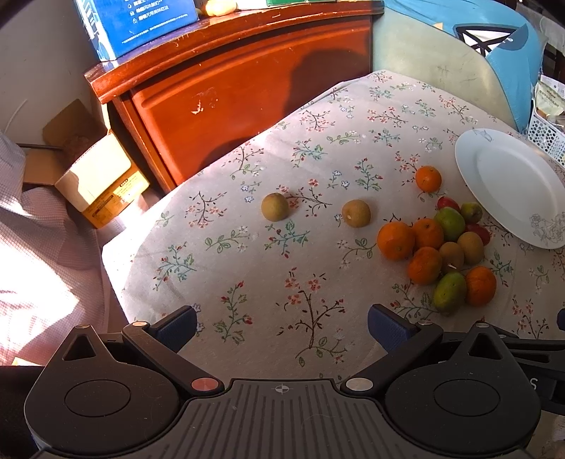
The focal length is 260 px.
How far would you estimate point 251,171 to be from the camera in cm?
30.8

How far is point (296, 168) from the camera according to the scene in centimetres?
30.1

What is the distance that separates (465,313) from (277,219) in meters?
0.195

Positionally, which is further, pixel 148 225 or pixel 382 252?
pixel 148 225

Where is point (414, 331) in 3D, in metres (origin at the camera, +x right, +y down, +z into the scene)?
(0.053, 0.035, 0.094)

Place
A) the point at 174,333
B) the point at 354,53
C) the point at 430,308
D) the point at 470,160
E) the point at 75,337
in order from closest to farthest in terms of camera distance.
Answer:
the point at 75,337 → the point at 174,333 → the point at 430,308 → the point at 470,160 → the point at 354,53

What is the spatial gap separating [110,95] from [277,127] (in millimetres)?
228

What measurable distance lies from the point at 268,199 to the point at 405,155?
0.612 ft

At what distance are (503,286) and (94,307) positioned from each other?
0.569 m

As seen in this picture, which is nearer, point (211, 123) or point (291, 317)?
point (291, 317)

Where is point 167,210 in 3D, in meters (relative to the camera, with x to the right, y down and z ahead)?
(-0.137, -0.039, 0.290)

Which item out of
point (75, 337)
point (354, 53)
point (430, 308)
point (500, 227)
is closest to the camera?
point (75, 337)

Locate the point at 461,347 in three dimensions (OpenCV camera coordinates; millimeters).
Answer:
(60, 35, 69)

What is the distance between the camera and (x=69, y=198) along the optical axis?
309mm

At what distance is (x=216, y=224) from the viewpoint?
0.885 ft

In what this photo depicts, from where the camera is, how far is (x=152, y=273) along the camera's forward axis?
0.792 feet

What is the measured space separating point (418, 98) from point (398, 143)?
0.496 feet

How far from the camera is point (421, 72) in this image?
1.226 ft

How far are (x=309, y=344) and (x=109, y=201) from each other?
0.408 metres

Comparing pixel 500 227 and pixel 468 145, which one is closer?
pixel 500 227

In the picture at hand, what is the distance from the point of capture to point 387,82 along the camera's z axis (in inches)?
15.57

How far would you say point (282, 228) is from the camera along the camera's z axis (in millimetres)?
256

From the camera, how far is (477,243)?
7.53 inches
